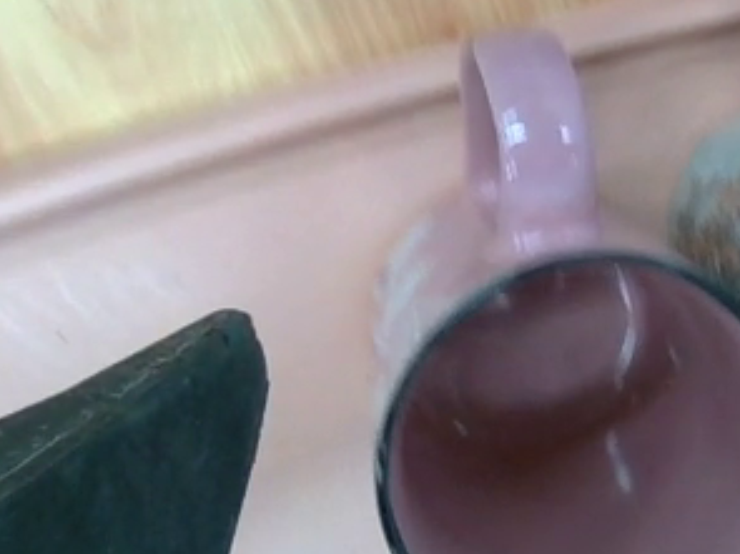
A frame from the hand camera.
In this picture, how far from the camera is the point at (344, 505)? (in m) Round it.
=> Roughly 0.34 metres from the viewpoint.
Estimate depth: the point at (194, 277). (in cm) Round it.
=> Somewhere near 32 centimetres.
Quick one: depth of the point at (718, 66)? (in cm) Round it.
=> Maybe 31 centimetres.
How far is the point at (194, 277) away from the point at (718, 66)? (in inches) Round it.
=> Approximately 7 inches.
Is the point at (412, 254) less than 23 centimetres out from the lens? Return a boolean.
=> False
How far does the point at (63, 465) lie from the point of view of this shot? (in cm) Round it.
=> I'd say 10 centimetres.
